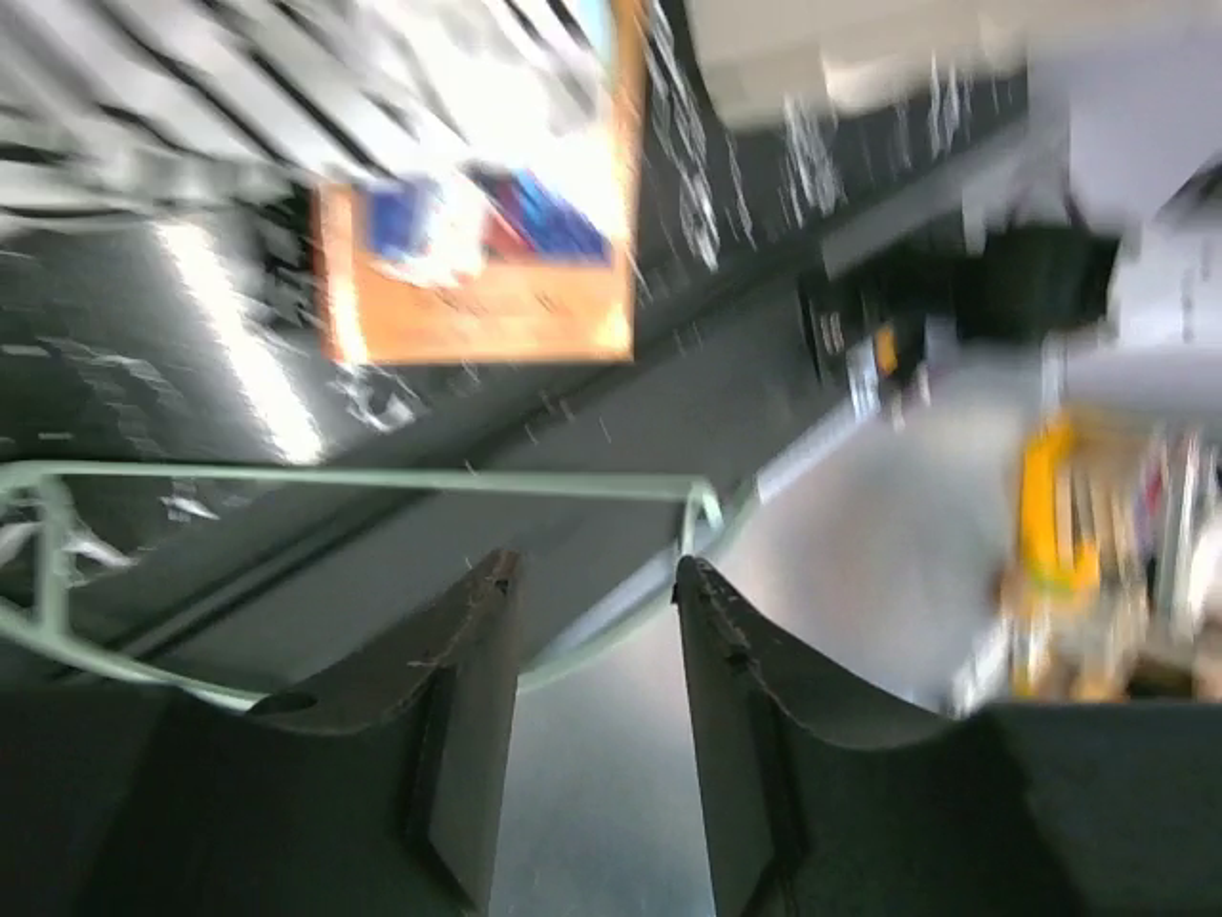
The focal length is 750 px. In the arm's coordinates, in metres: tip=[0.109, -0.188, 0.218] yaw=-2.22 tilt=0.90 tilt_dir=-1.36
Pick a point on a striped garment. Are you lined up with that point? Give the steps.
Striped garment: pixel (142, 106)
Going straight down, the gripper lands at: (289, 417)
Error right in the image ~ -0.053 m
Error up in the image ~ 0.098 m
Image right, in the arm's axes = (cos(yaw), sin(yaw)) = (cos(-2.22), sin(-2.22)) = (-0.605, -0.797)
Image up, in the arm's axes = (-sin(yaw), cos(yaw)) = (0.797, -0.605)
Move = error right * image right + error up * image up = -0.053 * (-0.605, -0.797) + 0.098 * (0.797, -0.605) = (0.110, -0.017) m
Target = tip + move = (0.109, -0.188) + (0.110, -0.017) = (0.219, -0.205) m
Distance to move = sqrt(0.110**2 + (-0.017)**2) = 0.111 m
Lined up (within 0.02 m)? 0.111 >= 0.02, so no
